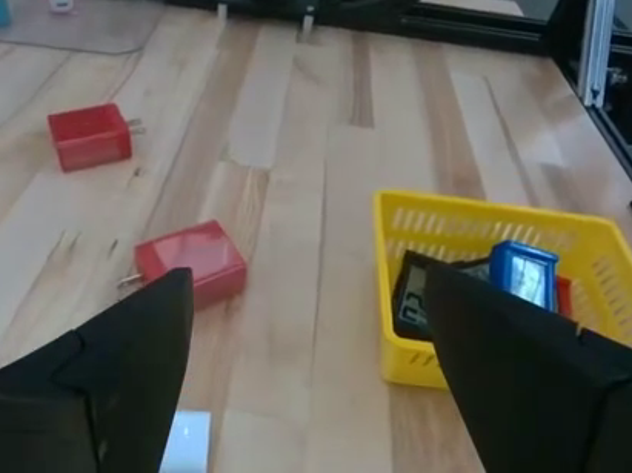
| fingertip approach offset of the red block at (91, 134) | 11 inches. |
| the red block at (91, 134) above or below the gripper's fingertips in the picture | Above. |
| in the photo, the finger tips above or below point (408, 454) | Above. |
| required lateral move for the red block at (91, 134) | Left. |
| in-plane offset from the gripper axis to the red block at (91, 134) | Left: 6 inches and down: 1 inch. |
